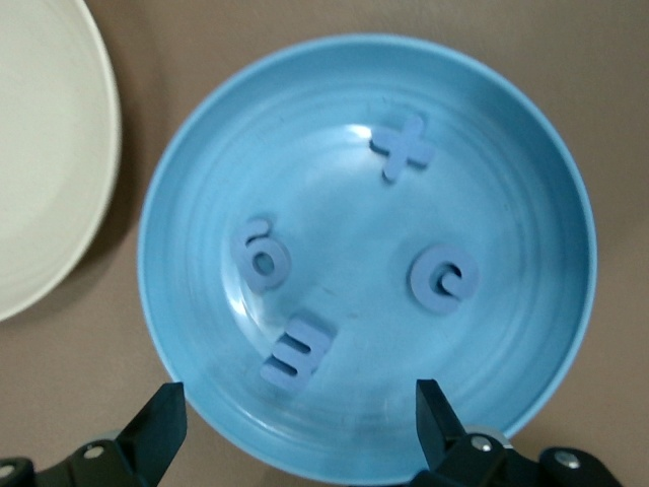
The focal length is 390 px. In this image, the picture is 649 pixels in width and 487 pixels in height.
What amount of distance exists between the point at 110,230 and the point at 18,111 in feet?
0.242

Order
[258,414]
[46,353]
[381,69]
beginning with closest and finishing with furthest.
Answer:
[381,69] → [258,414] → [46,353]

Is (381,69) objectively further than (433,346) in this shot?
No

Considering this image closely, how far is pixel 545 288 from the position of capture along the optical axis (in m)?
0.178

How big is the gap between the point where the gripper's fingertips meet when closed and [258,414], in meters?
0.046

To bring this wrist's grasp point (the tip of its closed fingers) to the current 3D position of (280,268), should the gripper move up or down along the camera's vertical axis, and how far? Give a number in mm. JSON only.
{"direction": "up", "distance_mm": 49}

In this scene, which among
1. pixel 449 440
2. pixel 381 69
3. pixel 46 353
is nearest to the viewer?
pixel 449 440

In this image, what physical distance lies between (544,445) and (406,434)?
0.253ft

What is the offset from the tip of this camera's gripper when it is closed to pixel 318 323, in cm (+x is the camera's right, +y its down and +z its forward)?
(0.7, -2.0, 3.7)

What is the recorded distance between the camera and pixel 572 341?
169mm

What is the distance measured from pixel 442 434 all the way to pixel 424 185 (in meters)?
0.112

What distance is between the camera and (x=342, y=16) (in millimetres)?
184

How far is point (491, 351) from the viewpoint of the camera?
7.50 inches

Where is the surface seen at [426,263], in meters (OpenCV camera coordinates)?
(0.048, 0.009, 0.188)

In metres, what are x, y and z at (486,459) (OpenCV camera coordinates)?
(0.040, 0.054, 0.097)

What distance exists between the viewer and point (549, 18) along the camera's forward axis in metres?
0.179

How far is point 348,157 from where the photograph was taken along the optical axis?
18.7 cm

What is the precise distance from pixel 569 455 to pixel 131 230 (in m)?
0.203

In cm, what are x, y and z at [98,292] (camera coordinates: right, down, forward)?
(-12.3, 2.6, 21.0)

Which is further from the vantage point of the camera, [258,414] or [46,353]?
[46,353]

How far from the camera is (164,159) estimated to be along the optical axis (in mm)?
167

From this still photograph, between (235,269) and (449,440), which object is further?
(235,269)

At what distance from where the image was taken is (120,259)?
20.7cm

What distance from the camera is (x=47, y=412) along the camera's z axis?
8.75 inches

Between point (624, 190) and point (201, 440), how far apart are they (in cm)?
25.6

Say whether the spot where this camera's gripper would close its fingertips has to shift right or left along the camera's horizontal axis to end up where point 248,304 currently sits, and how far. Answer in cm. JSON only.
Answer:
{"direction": "left", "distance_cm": 2.9}
